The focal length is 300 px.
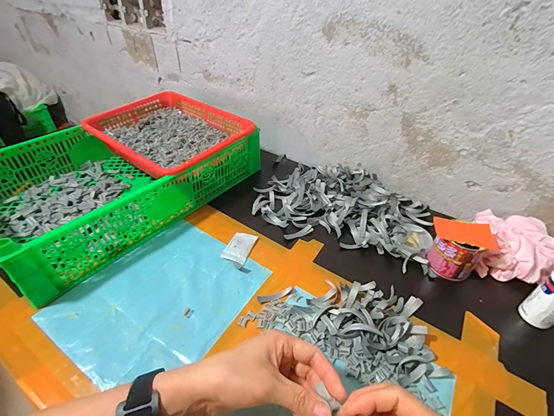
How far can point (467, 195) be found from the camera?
55.2 centimetres

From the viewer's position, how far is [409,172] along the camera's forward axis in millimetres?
591

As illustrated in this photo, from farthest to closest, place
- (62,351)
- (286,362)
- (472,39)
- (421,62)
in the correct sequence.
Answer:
(421,62) → (472,39) → (62,351) → (286,362)

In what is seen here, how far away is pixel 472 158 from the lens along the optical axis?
0.51 m

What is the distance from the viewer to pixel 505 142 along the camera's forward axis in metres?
0.48

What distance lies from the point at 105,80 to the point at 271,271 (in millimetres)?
962

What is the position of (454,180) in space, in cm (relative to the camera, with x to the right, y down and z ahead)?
(32.6, -5.0, 55.0)

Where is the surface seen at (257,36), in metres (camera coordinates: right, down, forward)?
(-0.040, -0.355, 0.619)

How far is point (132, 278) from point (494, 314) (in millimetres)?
549

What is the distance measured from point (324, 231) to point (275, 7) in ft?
1.43

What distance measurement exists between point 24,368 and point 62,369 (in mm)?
41

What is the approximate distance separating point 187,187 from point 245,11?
38.0cm

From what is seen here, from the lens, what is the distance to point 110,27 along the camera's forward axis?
852mm

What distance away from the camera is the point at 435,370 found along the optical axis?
0.35 meters

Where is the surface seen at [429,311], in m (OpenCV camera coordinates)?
(0.248, 0.168, 0.486)

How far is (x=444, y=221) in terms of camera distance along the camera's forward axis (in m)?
0.45

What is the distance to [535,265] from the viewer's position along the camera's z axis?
439 mm

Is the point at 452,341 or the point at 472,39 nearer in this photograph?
the point at 452,341

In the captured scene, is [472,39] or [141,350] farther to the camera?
[472,39]

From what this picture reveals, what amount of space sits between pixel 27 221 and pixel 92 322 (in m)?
0.24

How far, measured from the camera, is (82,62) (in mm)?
1033

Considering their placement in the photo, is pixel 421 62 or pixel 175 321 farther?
pixel 421 62

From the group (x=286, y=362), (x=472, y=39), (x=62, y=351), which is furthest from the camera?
(x=472, y=39)
